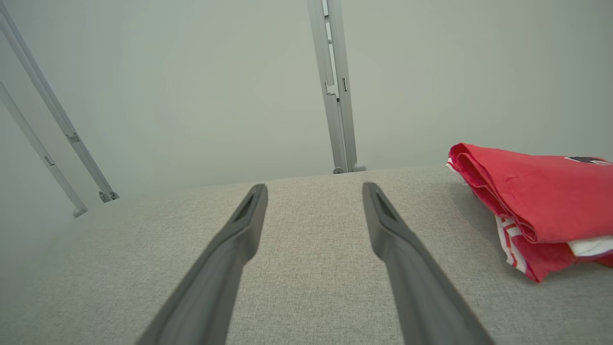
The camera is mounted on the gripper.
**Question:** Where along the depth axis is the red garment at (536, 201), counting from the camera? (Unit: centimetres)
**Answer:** ~20.5 centimetres

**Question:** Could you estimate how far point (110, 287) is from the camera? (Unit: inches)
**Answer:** ~11.5 inches

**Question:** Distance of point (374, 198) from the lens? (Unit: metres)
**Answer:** ~0.096 metres

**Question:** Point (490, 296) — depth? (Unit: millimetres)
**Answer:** ~197 millimetres

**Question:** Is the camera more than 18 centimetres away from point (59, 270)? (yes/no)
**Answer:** yes

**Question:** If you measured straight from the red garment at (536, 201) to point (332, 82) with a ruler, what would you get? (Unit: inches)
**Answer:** ~21.4 inches

